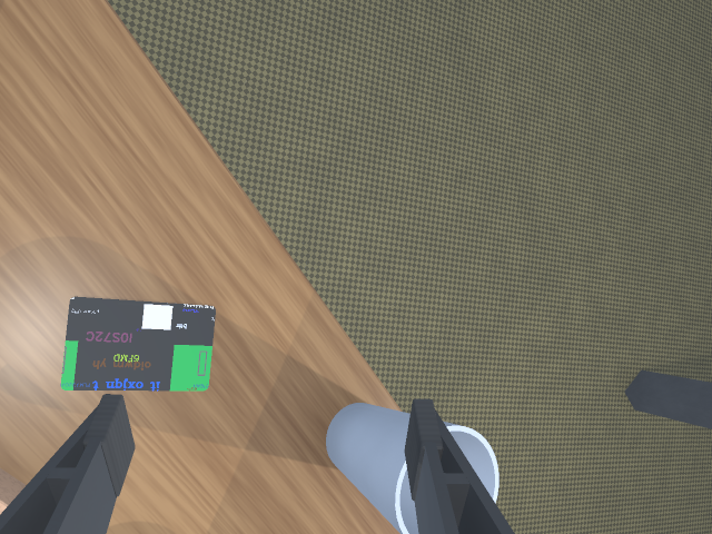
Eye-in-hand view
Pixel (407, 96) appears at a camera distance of 1.31 metres.
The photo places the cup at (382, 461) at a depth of 0.32 metres.
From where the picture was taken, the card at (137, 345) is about 0.33 metres away.
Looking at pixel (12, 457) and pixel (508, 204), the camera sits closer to pixel (12, 457).
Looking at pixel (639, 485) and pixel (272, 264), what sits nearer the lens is pixel (272, 264).
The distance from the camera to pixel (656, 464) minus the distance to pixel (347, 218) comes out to 0.51 metres.
